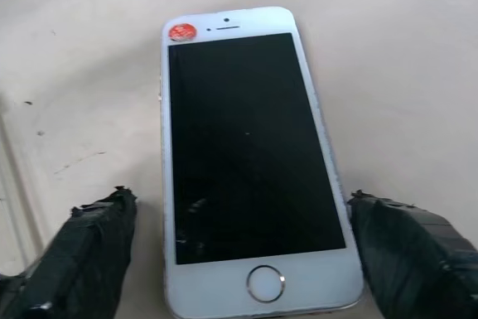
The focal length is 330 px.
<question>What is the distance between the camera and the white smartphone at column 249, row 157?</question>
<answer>In this image, the depth of the white smartphone at column 249, row 157 is roughly 103 mm.</answer>
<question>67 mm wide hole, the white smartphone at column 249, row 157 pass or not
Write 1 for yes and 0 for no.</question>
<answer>1</answer>
